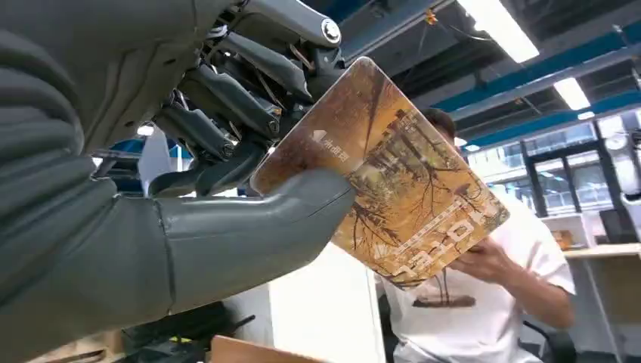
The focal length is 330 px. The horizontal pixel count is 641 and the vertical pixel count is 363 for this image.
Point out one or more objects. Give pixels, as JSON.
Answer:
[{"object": "card", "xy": [408, 189]}]

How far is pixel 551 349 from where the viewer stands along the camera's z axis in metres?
0.770
